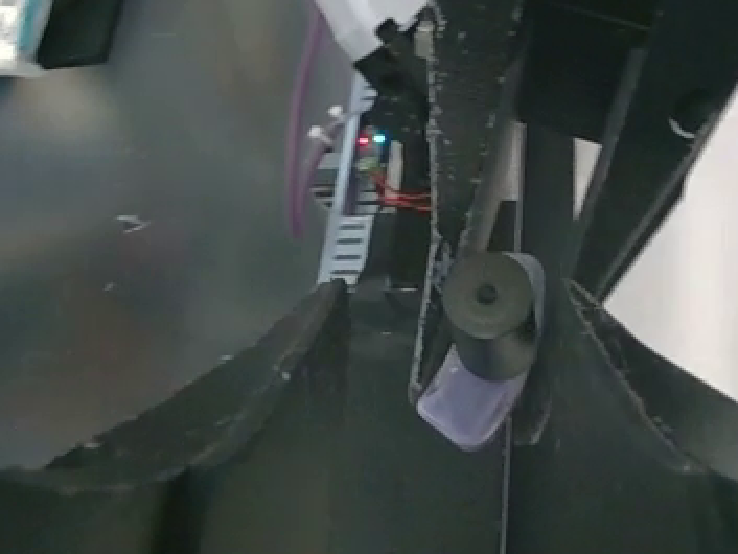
(1) Looking at this photo, would you say the surface at column 456, row 527 is nearer to the camera than the surface at column 199, row 532?
Solution: no
(2) Depth reading at the surface at column 408, row 308? No need to be exact.
Solution: It's about 20 inches away.
(3) Looking at this photo, what's the depth of the surface at column 44, row 126? No need to be exact.
Solution: Roughly 26 inches.
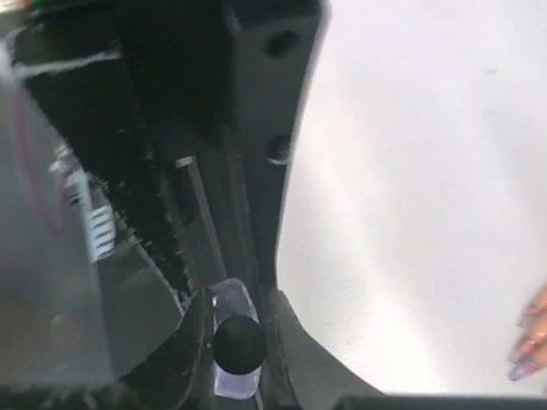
(4) Looking at this photo, would you say the surface at column 323, row 69 is nearer to the camera than the surface at column 524, row 248?
Solution: no
(5) Depth reading at the surface at column 510, row 219? No need to be exact.
Solution: It's about 17 inches away.
(6) Looking at this photo, what's the depth of the surface at column 530, row 28? No need to be exact.
Solution: Roughly 19 inches.
